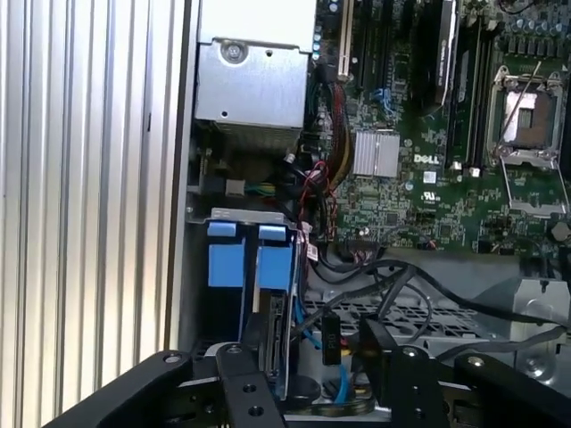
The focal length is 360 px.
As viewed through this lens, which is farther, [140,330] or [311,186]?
[140,330]

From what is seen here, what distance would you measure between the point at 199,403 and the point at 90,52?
37.0 centimetres

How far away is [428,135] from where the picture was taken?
1.189 feet

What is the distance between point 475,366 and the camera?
0.366ft

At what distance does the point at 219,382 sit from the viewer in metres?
0.105

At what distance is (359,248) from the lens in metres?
0.359

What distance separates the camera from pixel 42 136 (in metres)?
0.349

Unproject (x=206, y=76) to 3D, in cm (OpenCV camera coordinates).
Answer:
(-4.5, -8.1, 20.0)

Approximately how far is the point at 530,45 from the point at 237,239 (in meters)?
0.369

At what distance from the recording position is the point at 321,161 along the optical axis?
302 mm

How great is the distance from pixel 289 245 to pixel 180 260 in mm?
65

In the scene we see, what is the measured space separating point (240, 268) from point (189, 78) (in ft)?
0.376

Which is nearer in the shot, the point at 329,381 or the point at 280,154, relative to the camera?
the point at 329,381

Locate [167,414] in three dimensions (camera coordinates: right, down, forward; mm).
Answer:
(-35, 59, 105)

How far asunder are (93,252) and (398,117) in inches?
13.39

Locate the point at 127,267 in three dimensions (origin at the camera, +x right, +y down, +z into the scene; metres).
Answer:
(-0.162, 0.051, 0.362)

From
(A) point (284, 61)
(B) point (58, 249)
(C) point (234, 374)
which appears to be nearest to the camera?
(C) point (234, 374)

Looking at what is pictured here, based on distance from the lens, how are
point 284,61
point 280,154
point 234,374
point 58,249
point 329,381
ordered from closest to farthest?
point 234,374 → point 284,61 → point 329,381 → point 280,154 → point 58,249

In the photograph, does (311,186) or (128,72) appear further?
(128,72)

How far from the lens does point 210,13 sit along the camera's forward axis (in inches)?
7.76

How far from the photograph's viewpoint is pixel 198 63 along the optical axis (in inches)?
7.88

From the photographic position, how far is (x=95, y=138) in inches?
13.92

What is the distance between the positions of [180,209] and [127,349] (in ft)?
0.783
